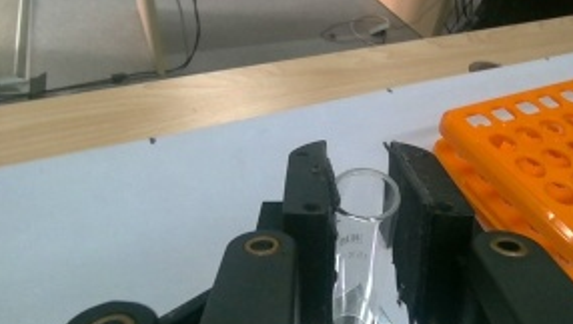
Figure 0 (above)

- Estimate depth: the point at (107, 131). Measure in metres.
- 0.346 m
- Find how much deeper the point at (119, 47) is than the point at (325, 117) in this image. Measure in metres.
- 1.381 m
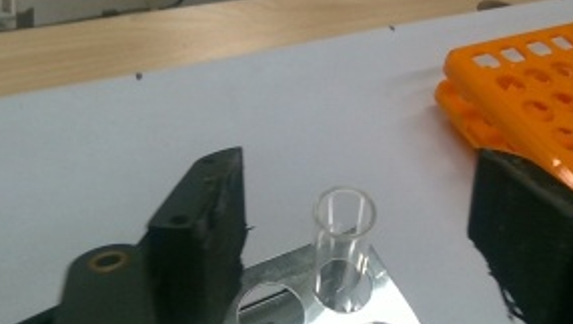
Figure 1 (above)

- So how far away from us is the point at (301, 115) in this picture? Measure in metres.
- 0.282 m
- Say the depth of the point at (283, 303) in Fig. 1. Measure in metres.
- 0.125 m
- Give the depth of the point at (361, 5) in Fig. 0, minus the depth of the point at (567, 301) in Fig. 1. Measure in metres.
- 2.070 m
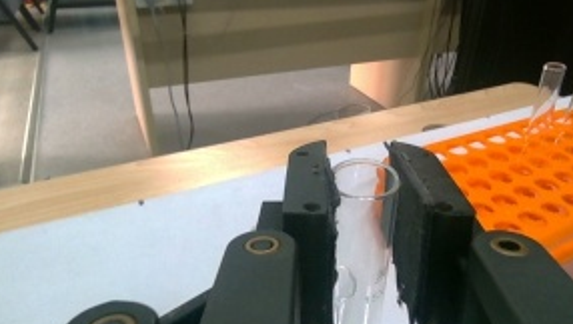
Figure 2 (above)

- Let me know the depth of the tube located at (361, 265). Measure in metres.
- 0.094 m
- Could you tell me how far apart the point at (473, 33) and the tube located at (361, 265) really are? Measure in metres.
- 1.505 m
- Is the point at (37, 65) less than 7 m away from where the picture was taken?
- yes
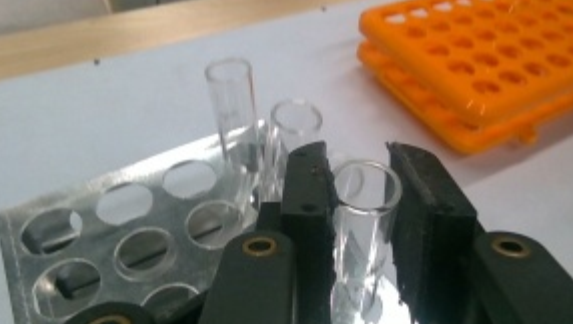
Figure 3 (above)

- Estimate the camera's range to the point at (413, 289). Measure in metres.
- 0.084 m
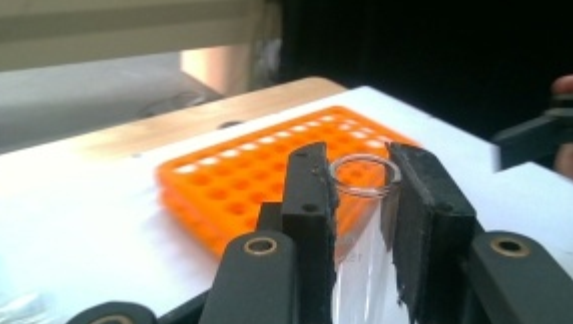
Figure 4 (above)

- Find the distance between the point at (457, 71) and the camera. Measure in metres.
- 1.216 m
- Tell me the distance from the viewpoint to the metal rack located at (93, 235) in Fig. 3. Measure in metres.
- 0.143 m
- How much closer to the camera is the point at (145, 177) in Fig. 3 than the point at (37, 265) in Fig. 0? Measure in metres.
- 0.073 m
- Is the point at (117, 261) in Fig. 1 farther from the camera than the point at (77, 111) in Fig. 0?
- no
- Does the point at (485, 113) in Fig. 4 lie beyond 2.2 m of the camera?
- no
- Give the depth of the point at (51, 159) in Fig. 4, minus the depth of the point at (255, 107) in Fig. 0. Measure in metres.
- 0.091 m
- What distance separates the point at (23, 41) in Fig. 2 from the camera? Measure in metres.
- 3.238 m
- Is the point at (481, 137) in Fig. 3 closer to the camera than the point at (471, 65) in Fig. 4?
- yes
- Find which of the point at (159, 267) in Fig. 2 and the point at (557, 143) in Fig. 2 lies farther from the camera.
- the point at (557, 143) in Fig. 2
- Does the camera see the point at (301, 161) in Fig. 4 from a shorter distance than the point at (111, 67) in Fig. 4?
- yes
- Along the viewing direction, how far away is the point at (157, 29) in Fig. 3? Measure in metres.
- 0.408 m
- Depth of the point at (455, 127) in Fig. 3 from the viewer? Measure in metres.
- 0.261 m
